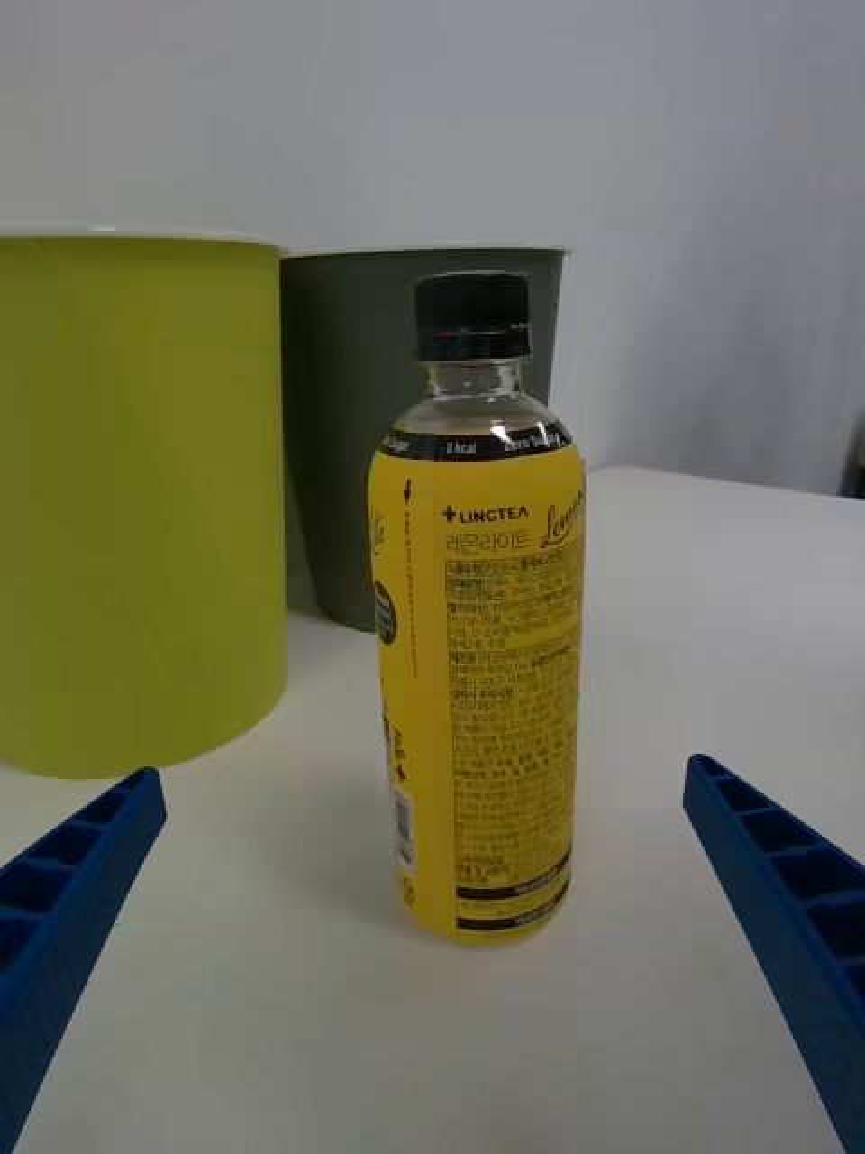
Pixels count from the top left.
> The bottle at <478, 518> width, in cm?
5.9 centimetres
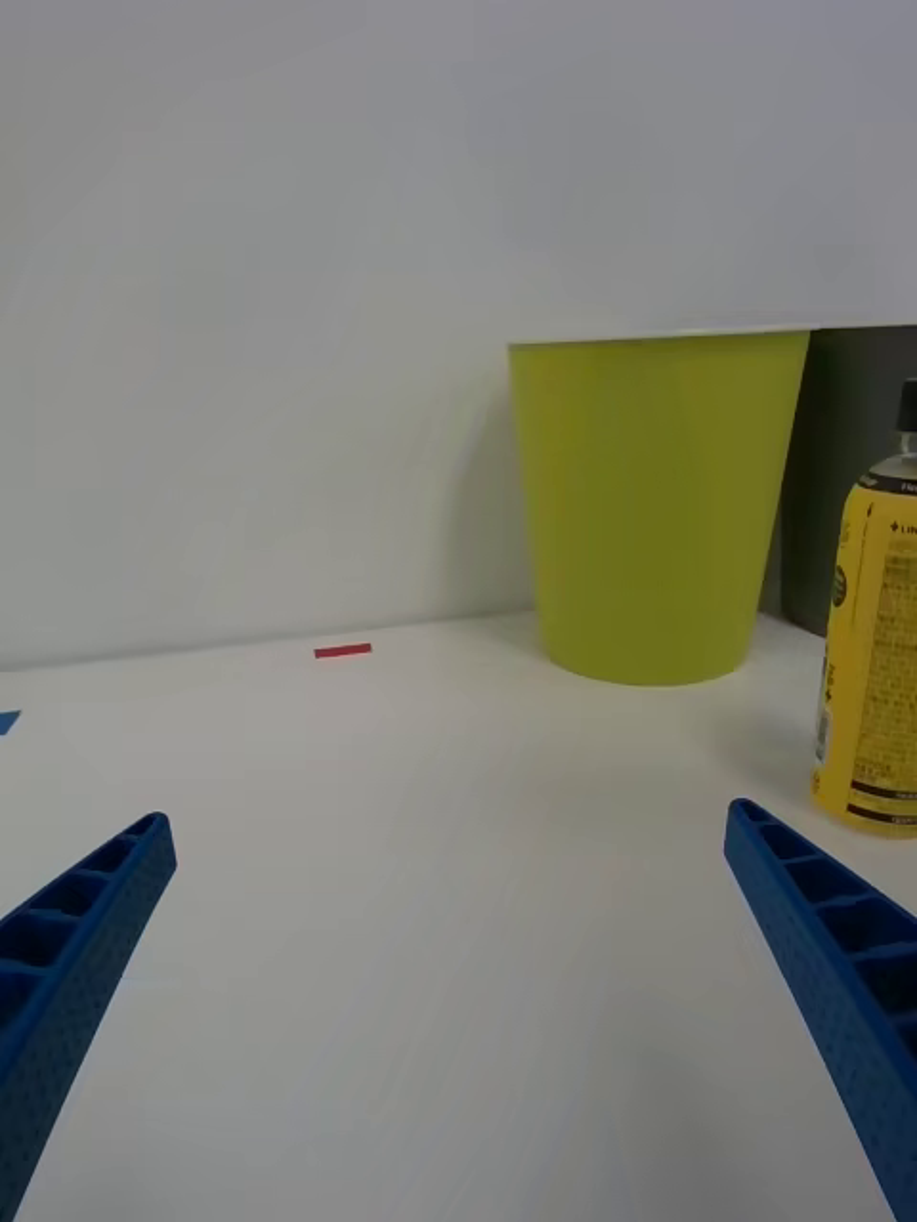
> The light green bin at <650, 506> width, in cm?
16.3 centimetres
